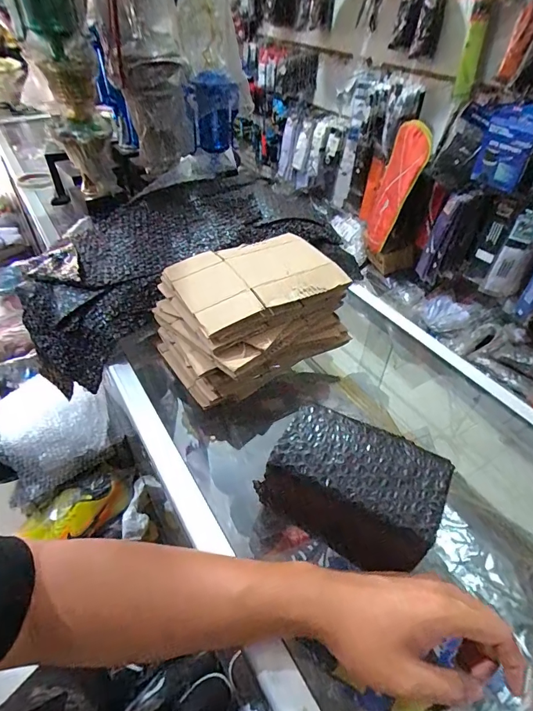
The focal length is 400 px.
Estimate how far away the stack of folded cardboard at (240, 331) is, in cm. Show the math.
Edge pixels: (162, 357), (335, 263)
Physical span ≈ 26.9 cm
Span in pixels = sqrt((335 - 162)^2 + (357 - 263)^2) = 197 px
Depth = focal length * physical span / span in pixels = 400 * 26.9 / 197 = 54.6 cm
